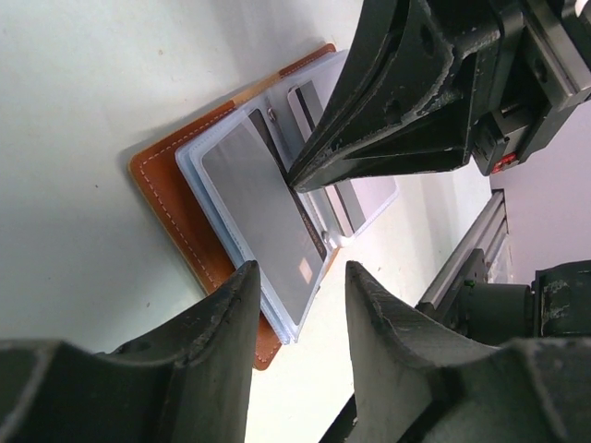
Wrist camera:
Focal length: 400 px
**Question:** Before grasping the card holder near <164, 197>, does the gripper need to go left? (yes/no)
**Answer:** Yes

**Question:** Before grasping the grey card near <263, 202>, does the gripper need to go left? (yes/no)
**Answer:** Yes

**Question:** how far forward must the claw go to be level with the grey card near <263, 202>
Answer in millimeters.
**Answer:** Around 33 millimeters to go.

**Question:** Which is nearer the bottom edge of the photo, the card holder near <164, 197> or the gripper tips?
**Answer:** The gripper tips are nearer the bottom of the photo than the card holder near <164, 197>.

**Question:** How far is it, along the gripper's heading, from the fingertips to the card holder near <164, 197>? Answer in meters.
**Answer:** That'd be 0.015 meters.

